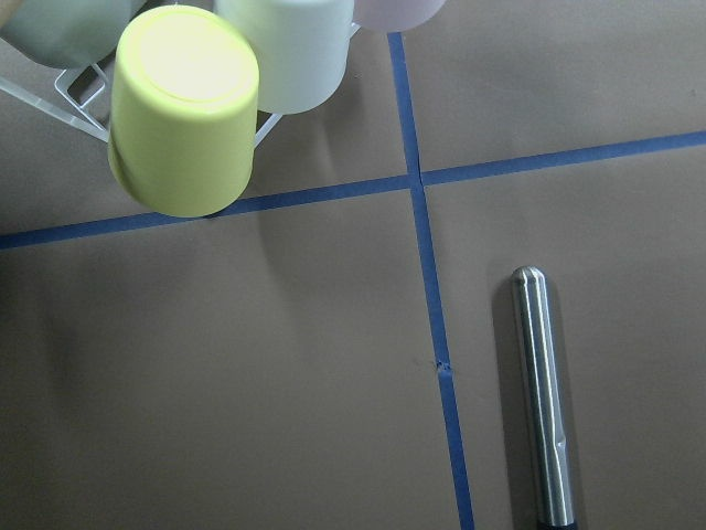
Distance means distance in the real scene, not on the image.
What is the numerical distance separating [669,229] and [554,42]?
0.154m

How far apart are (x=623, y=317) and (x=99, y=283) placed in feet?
1.209

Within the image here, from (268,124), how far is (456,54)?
0.140 m

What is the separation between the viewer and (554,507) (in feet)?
1.123

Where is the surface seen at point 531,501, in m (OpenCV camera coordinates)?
(0.125, 0.164, 0.360)

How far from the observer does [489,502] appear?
0.360 metres

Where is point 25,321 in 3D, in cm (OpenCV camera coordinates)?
(-23.0, 3.8, 35.9)

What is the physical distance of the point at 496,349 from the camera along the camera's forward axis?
1.181 ft

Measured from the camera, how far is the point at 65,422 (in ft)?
1.178

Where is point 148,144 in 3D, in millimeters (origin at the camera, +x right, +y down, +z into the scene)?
(-88, -53, 221)

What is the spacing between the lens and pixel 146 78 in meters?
0.201

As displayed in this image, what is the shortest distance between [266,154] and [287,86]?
10.9cm

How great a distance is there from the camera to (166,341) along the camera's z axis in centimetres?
35.9

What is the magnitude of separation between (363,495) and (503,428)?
109mm

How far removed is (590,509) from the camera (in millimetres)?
360

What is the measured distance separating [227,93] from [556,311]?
26.6 cm

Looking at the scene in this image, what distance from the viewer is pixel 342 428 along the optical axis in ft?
1.180

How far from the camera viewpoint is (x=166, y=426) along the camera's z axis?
1.179ft
